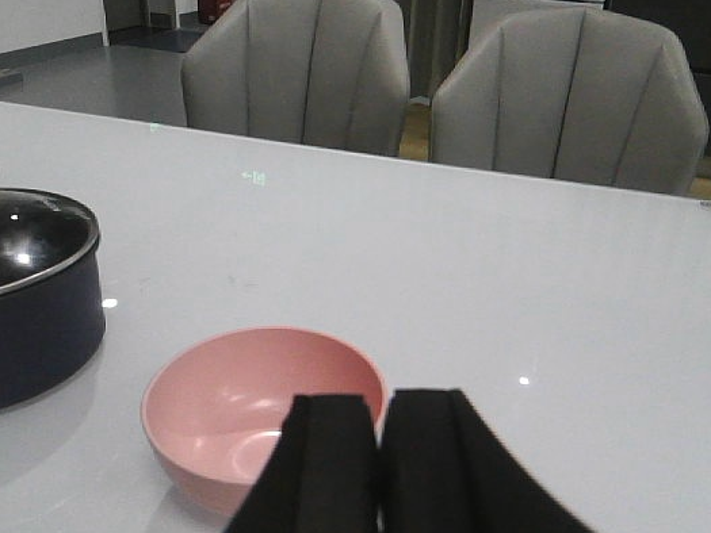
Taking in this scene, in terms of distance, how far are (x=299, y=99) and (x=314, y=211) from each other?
756mm

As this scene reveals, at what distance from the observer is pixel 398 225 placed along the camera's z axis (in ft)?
2.383

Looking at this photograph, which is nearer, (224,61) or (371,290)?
(371,290)

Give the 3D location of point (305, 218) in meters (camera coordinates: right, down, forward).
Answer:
(-0.055, -0.053, 0.732)

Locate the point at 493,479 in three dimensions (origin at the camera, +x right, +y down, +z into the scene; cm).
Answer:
(1.8, 2.7, 8.6)

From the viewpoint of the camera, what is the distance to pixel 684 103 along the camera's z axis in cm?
112.0

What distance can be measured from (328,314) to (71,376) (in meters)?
0.201

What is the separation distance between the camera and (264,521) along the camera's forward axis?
0.259 feet

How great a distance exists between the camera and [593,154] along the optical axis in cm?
125.1

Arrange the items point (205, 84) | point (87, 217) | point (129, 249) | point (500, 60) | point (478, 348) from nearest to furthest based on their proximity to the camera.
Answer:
1. point (87, 217)
2. point (478, 348)
3. point (129, 249)
4. point (500, 60)
5. point (205, 84)

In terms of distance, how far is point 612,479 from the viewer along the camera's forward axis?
41.1 centimetres

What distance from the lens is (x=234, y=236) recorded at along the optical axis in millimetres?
683

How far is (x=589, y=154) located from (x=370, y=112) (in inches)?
16.85

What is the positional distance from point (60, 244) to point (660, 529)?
41.6 cm

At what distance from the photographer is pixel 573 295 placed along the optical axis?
610 millimetres

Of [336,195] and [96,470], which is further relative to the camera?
[336,195]

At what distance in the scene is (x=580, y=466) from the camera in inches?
16.52

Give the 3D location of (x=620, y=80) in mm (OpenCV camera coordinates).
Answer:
(481, -337, 1207)

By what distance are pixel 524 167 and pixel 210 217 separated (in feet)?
2.529

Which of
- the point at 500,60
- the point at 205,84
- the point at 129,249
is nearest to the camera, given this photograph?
the point at 129,249

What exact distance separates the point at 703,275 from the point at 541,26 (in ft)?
2.466

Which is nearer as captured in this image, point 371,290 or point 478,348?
point 478,348

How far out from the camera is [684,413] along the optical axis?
0.471m
